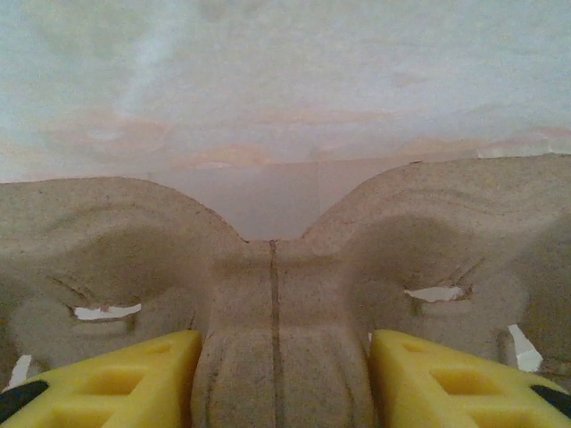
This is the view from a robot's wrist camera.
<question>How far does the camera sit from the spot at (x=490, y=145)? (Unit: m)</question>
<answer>Somewhere near 0.148 metres.</answer>
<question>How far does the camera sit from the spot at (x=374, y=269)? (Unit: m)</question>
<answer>Somewhere near 0.092 metres.</answer>
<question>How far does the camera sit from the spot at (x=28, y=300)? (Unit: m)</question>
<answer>Somewhere near 0.091 metres.</answer>
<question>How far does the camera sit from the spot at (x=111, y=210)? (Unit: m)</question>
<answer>Somewhere near 0.073 metres.</answer>
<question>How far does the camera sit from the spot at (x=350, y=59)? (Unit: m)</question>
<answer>Somewhere near 0.141 metres.</answer>
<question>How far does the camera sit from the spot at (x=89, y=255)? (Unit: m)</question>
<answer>Somewhere near 0.079 metres.</answer>
